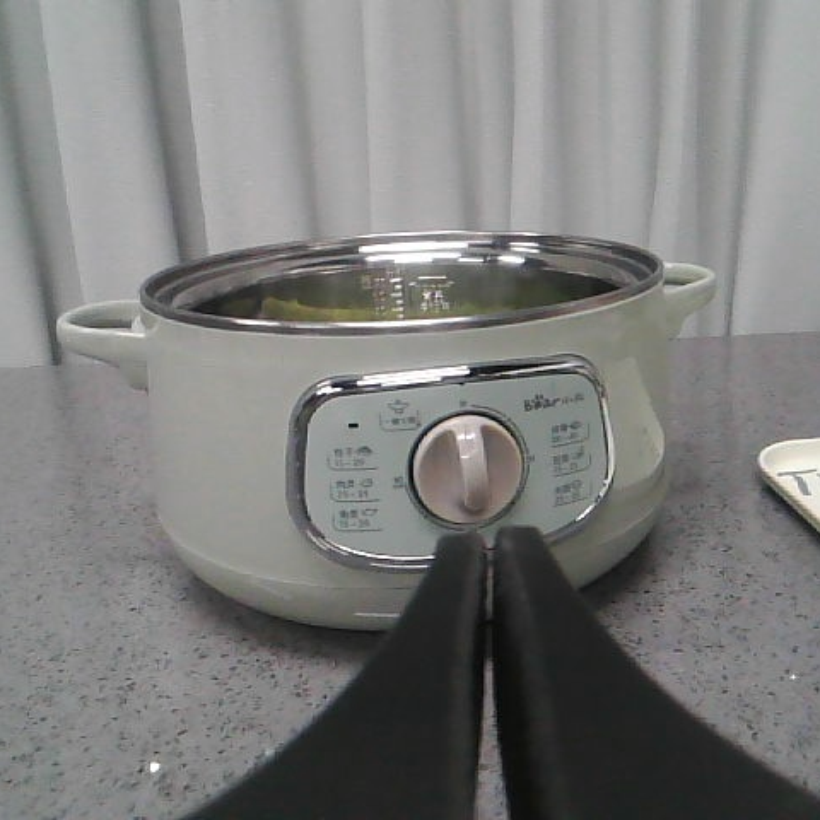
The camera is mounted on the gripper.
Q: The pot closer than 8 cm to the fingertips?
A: nope
